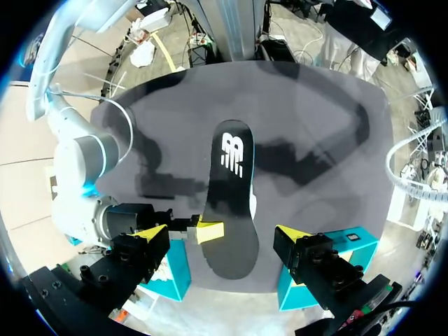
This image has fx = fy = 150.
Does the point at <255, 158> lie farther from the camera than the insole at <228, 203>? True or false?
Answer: True
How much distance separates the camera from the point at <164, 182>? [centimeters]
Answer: Approx. 52.9 cm
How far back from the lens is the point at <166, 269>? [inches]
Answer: Approx. 19.5 in
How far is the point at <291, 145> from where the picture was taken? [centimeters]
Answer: Approx. 43.4 cm
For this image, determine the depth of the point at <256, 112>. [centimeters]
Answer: Approx. 44.4 cm
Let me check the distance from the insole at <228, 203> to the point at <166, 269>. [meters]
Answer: Approx. 0.538 m
